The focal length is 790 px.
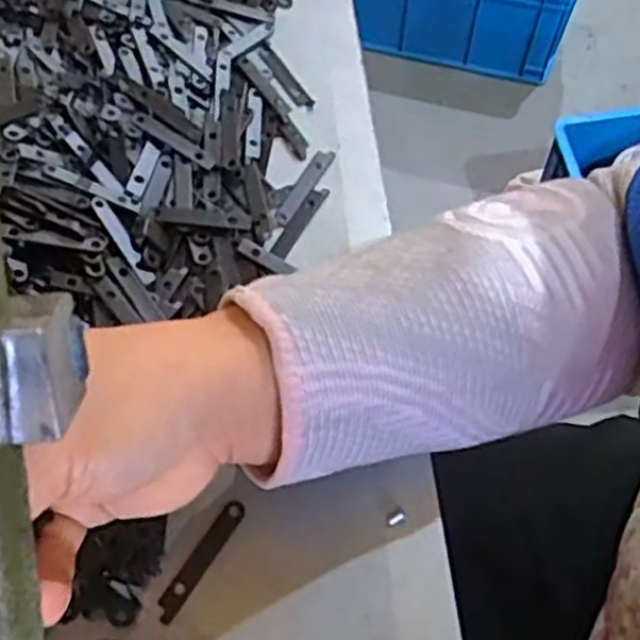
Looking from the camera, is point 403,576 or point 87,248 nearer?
point 403,576

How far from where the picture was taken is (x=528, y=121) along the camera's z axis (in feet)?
5.08

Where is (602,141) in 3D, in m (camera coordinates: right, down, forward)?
(0.425, -0.268, 1.235)

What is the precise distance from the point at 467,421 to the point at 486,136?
4.312 feet

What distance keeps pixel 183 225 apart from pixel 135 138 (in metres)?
0.06

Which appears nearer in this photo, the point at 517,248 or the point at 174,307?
the point at 517,248

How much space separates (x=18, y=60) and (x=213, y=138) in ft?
0.36

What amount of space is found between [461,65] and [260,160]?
1.29 m

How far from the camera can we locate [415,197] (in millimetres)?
1454

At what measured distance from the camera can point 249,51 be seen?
17.96 inches

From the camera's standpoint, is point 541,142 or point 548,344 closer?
point 548,344

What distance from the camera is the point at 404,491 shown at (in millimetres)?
325

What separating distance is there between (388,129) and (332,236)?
1169 mm

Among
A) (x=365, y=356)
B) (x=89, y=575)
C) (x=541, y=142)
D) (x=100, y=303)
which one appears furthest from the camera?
(x=541, y=142)

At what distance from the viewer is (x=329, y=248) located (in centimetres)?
38.4

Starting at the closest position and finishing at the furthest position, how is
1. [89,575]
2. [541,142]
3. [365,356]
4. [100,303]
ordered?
[365,356], [89,575], [100,303], [541,142]

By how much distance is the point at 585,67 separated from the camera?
1.62 m

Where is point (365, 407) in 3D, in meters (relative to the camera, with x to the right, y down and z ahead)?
(0.015, 0.030, 0.275)

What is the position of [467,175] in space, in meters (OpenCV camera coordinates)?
(0.272, -0.266, 1.500)

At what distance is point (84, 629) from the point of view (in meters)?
0.29

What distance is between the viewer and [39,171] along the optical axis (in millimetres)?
375

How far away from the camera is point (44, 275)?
1.175 ft
